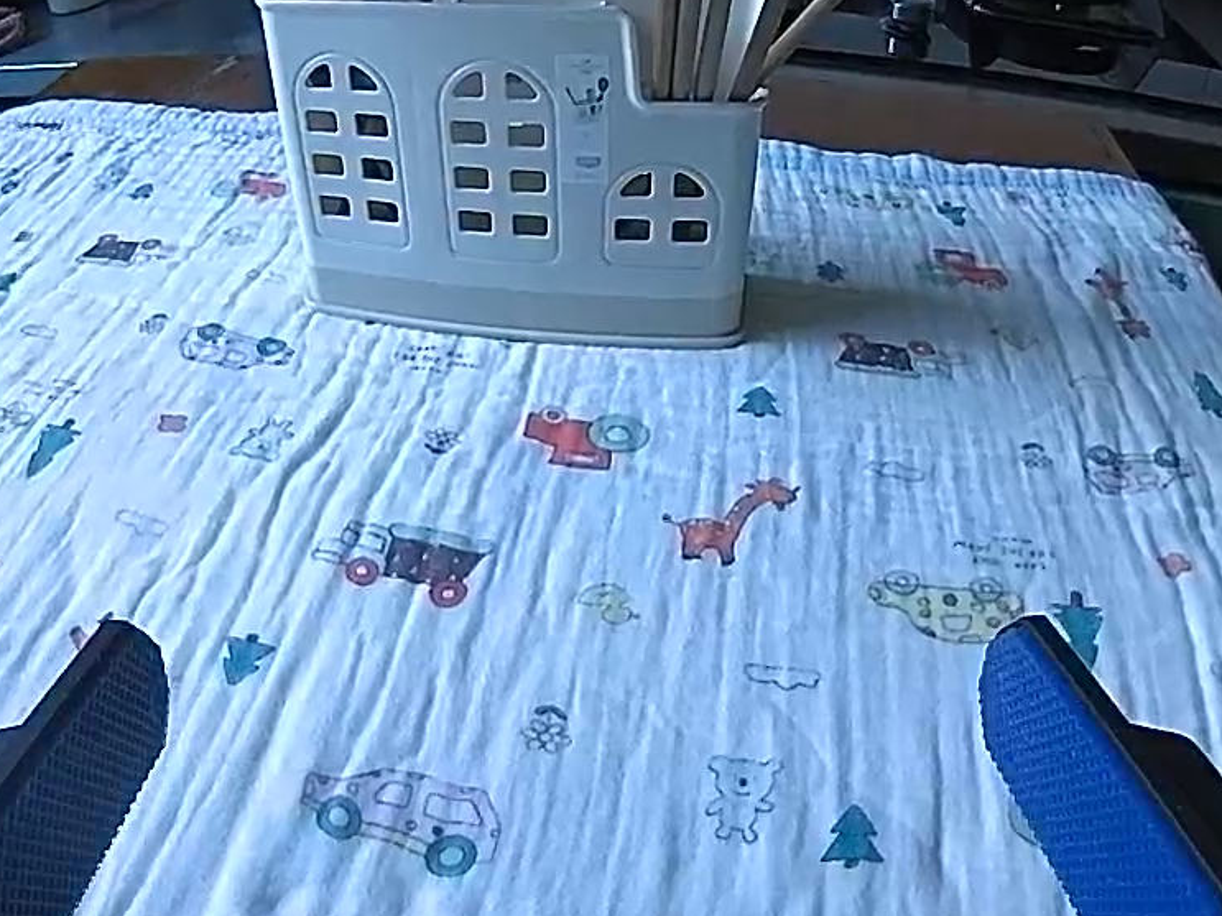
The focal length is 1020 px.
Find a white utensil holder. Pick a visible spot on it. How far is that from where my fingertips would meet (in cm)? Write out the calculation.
Where the fingertips would meet: pixel (573, 626), depth ≈ 12.9 cm
White utensil holder: pixel (482, 166), depth ≈ 37.8 cm
Forward = object depth − fingertip depth = 37.8 − 12.9 = 24.9 cm
Right of the fingertips ≈ -3.2 cm
Down from the fingertips ≈ -10.5 cm
Distance = √(forward² + right² + down²) = √(24.9² + (-3.2)² + (-10.5)²) = 27.2 cm
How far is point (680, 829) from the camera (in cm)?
24.2
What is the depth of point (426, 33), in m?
0.349
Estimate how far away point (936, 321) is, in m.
0.430
